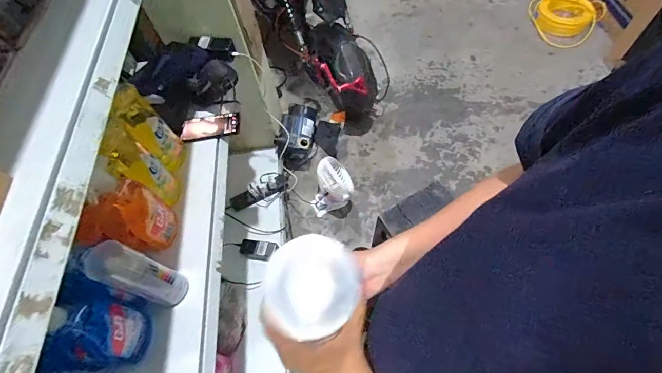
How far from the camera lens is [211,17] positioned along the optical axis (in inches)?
38.17

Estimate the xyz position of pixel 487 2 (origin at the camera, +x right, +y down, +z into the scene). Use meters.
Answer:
(0.942, -1.106, 2.068)

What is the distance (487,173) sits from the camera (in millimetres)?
1476

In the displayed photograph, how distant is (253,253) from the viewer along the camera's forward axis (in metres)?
1.209

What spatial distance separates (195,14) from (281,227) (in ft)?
2.452

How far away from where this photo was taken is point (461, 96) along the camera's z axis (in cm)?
169.3

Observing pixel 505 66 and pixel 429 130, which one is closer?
pixel 429 130

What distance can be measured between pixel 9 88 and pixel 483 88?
5.783 feet

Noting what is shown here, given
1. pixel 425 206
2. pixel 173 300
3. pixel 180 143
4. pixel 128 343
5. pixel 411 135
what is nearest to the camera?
pixel 128 343

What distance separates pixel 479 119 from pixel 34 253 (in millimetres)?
1674

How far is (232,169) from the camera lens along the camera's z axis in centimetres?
140.3

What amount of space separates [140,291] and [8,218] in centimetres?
27.3

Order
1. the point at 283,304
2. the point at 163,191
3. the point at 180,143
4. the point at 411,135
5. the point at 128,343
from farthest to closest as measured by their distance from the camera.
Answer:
the point at 411,135 → the point at 180,143 → the point at 163,191 → the point at 128,343 → the point at 283,304

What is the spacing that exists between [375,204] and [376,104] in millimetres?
515

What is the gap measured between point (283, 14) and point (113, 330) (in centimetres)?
125.3

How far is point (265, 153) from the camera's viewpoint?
1.453 meters

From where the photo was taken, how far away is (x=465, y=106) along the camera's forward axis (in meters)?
1.674

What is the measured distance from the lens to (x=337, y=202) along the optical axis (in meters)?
1.382

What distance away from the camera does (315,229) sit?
1.379 metres

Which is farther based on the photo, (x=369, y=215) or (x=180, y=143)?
(x=369, y=215)

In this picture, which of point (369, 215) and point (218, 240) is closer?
point (218, 240)

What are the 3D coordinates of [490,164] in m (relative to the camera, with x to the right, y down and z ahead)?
(0.693, -0.095, 1.488)

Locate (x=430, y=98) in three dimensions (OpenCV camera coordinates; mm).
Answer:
(497, -435, 1707)
